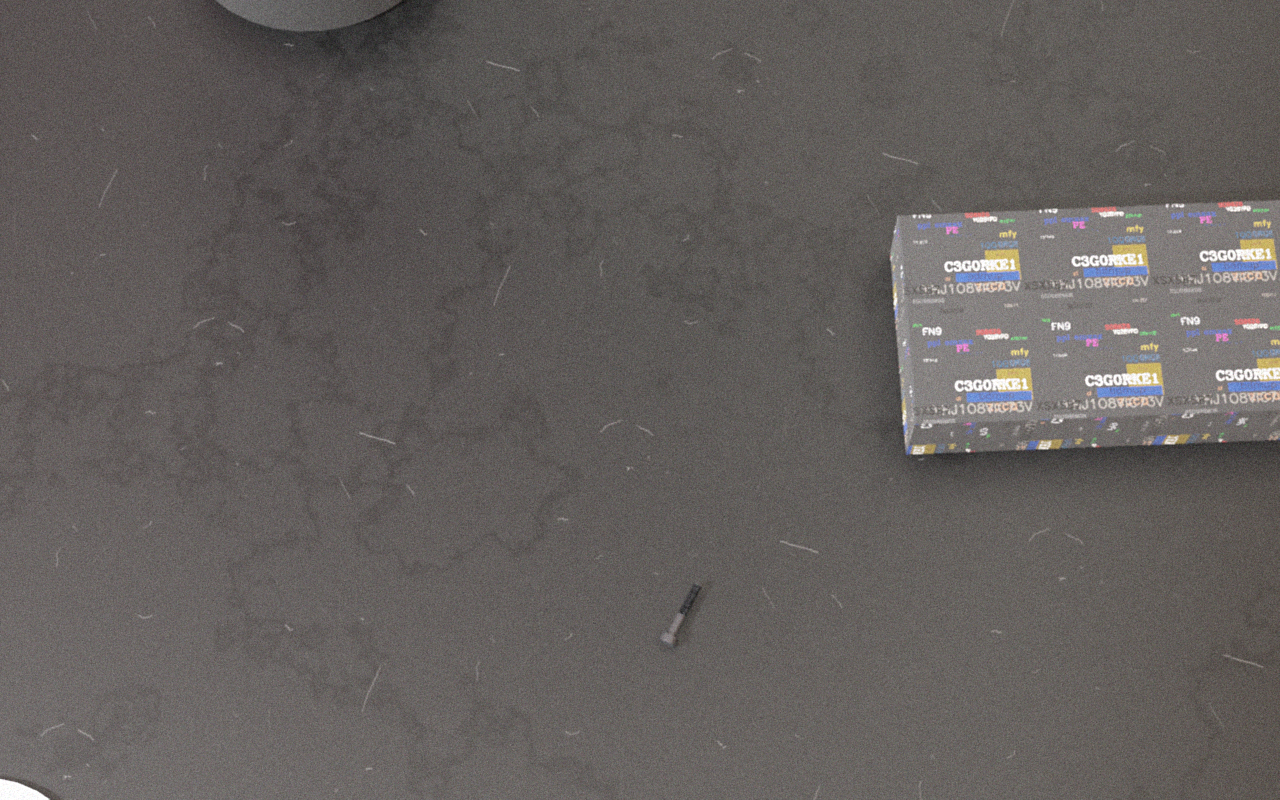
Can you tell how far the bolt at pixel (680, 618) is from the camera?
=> 31.9 inches
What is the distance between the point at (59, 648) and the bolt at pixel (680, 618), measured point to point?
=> 9.8 inches
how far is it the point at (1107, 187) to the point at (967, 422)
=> 5.6 inches
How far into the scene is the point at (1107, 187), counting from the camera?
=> 34.3 inches
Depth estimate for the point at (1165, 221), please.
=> 32.4 inches
